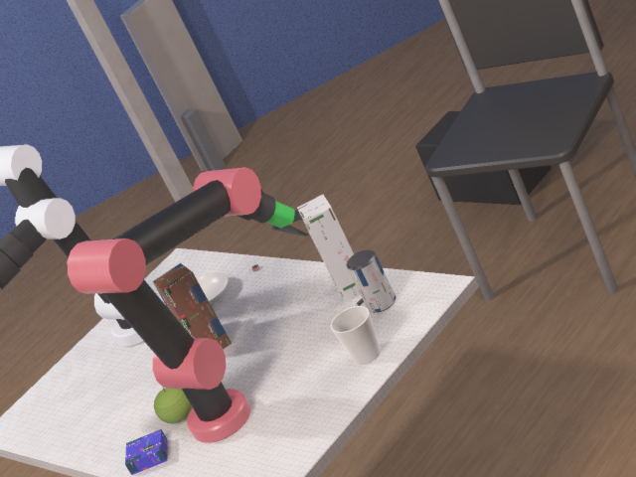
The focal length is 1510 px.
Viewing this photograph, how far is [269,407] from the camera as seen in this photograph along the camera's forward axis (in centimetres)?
305.1

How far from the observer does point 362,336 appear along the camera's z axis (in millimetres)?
2999

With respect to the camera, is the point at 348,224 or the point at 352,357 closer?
the point at 352,357

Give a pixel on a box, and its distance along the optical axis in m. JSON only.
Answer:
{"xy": [146, 452], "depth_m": 3.042}

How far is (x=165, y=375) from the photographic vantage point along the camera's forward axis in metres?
2.984

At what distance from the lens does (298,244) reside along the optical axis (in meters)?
5.032

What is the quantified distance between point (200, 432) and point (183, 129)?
9.310 feet

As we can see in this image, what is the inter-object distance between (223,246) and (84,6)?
95.7cm

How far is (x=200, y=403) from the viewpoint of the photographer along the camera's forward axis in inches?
118.55

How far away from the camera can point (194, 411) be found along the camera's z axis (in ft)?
10.123

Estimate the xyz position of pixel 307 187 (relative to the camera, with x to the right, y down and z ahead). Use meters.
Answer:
(-0.037, -0.181, 5.356)

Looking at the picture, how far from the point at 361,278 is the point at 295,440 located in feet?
1.300

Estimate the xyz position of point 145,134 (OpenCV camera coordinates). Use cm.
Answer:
(-62.1, -37.4, 544.8)

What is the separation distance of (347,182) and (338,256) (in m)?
2.061

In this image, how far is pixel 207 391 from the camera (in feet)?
9.837

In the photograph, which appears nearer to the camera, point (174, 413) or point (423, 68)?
point (174, 413)

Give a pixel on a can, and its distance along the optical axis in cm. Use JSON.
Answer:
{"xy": [371, 281], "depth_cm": 313.6}

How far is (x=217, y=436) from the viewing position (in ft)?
9.897

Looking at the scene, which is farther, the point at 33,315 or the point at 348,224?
the point at 33,315
